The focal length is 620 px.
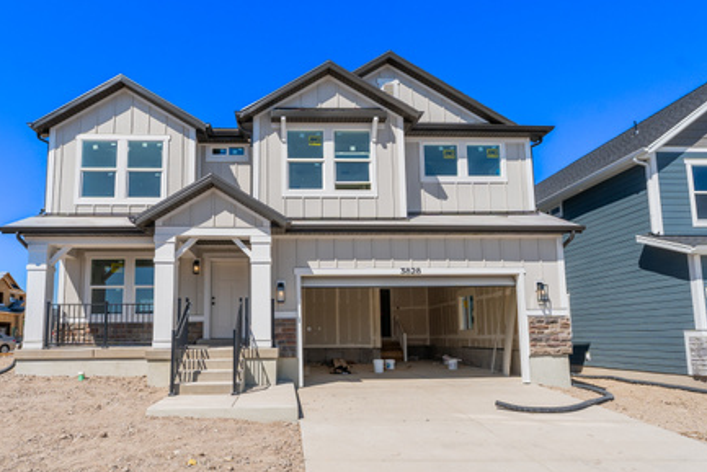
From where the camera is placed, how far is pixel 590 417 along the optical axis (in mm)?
9926

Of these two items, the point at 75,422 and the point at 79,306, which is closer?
the point at 75,422

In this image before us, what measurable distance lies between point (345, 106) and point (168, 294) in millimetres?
5470

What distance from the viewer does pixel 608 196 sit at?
16.0 m

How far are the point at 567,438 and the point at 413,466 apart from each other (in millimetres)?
2609

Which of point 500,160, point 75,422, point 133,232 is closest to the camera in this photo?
point 75,422

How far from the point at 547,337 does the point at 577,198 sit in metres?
5.91

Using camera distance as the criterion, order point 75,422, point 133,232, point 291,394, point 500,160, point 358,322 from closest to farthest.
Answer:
point 75,422 < point 291,394 < point 133,232 < point 500,160 < point 358,322

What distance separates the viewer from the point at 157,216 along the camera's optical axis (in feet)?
37.0

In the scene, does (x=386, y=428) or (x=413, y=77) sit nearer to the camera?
(x=386, y=428)

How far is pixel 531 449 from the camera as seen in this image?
7809mm

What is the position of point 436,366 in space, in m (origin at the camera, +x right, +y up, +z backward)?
(2.10, -3.34, -16.38)

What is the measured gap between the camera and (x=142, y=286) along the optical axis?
13.6 metres

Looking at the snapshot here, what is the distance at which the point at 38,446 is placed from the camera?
704cm

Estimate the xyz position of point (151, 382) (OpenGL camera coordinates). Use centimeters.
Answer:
(-358, -259, -1081)

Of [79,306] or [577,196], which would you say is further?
[577,196]

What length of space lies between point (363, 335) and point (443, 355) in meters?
2.62

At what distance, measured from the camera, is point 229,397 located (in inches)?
380

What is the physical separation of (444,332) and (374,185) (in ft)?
21.8

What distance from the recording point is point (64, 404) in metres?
9.37

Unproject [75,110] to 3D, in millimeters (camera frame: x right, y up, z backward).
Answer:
(-6052, 2738, -12880)

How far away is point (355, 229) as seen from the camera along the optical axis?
12.5 metres

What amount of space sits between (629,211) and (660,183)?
1069mm
